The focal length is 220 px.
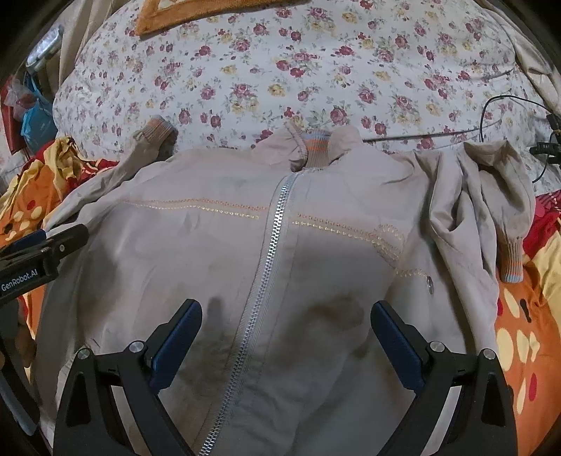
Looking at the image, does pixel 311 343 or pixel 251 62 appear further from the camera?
pixel 251 62

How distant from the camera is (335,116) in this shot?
27.8 centimetres

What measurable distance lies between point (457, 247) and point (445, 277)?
0.033 metres

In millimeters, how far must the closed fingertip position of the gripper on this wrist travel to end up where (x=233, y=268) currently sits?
40

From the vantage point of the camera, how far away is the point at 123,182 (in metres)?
0.243

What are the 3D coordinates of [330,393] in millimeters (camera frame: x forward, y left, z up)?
(96, -26, -85)

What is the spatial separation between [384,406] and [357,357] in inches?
1.43

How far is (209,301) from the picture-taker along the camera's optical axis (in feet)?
0.414

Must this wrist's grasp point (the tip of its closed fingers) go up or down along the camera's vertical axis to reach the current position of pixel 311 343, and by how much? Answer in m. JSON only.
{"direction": "down", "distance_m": 0.023}

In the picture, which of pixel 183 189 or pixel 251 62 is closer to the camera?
pixel 183 189

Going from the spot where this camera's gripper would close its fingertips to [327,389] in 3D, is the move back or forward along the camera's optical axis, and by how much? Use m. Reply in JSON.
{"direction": "back", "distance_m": 0.031}

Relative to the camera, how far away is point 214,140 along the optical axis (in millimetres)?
320

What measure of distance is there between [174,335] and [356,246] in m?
0.119

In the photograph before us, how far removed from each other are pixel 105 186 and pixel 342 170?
12.36 inches

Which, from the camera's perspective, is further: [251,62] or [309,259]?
[251,62]

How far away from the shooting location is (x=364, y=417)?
3.19 inches

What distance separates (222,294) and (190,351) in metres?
0.042

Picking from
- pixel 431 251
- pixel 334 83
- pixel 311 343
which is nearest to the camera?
pixel 311 343

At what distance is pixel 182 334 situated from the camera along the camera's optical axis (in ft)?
0.283

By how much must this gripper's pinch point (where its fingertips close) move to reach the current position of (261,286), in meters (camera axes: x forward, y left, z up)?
(0.004, 0.015, 0.007)

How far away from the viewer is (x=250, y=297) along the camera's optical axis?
0.425ft

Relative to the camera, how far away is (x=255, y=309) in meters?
0.126

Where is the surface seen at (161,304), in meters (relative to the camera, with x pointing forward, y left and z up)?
(0.122, 0.081, -0.043)

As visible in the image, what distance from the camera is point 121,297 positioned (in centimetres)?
12.1

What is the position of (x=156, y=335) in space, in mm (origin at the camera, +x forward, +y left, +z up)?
(73, 54, -40)

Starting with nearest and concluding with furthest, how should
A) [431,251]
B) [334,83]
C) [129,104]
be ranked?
[431,251] < [334,83] < [129,104]

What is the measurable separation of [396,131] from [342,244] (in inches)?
9.80
